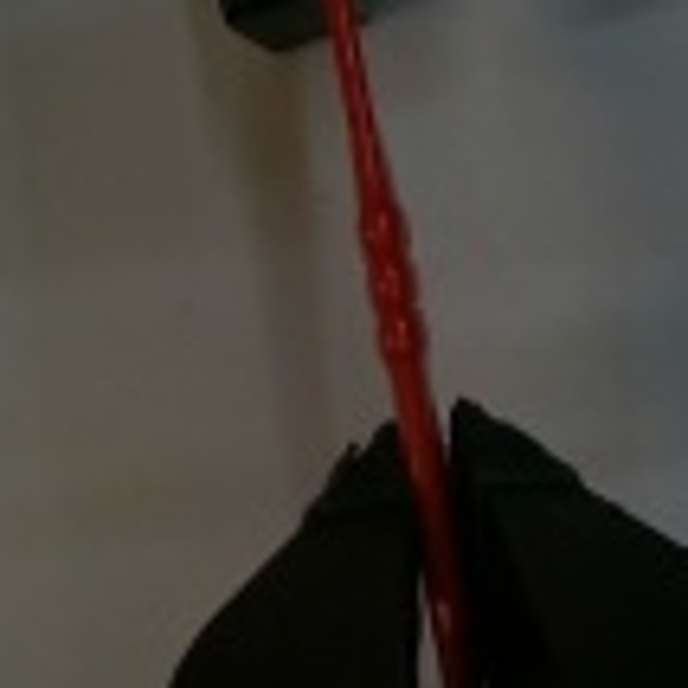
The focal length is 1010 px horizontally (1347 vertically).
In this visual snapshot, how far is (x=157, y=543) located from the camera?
201 mm

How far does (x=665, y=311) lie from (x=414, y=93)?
0.055m

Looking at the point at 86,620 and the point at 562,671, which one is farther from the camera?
the point at 86,620

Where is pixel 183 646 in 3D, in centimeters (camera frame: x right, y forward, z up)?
(-3.2, 20.2, -4.5)

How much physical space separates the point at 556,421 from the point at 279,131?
6.6 centimetres

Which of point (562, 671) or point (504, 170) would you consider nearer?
point (562, 671)

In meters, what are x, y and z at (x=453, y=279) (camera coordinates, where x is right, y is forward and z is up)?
(0.021, 0.186, 0.009)

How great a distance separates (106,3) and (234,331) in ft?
0.174

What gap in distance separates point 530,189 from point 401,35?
0.032m

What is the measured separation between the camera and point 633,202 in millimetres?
179

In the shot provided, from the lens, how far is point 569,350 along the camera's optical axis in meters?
0.183

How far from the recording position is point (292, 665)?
82 millimetres

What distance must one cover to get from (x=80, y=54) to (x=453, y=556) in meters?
0.121

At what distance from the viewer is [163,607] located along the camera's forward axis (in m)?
0.202

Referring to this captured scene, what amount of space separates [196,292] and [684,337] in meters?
0.092

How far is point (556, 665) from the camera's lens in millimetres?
81

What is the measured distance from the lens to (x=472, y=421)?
0.424 ft

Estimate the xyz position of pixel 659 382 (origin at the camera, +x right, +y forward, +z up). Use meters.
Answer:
(0.058, 0.181, -0.005)

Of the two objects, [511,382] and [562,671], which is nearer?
[562,671]

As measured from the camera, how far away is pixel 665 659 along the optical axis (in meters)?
0.078

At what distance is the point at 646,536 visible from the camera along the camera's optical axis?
0.097 meters
